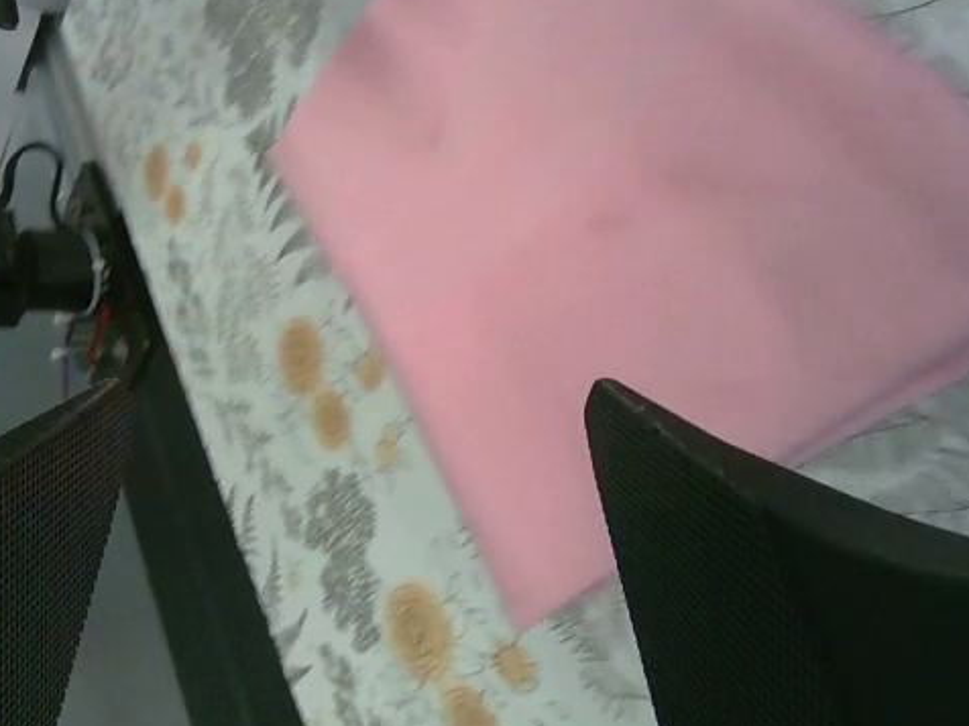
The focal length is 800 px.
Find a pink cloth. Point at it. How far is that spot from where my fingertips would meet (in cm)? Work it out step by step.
Where the fingertips would meet: pixel (357, 394), depth ≈ 14.9 cm
Pink cloth: pixel (601, 145), depth ≈ 28.1 cm
Ahead = object depth - fingertip depth = 28.1 - 14.9 = 13.2 cm
Right of the fingertips ≈ 8.4 cm
Down from the fingertips ≈ -7.1 cm
Total distance = √(ahead² + right² + down²) = √(13.2² + 8.4² + (-7.1)²) = 17.2 cm
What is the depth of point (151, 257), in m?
0.56
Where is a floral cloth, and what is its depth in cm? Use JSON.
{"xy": [194, 43], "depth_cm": 52.3}
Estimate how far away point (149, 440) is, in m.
0.55
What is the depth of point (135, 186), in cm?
58.7
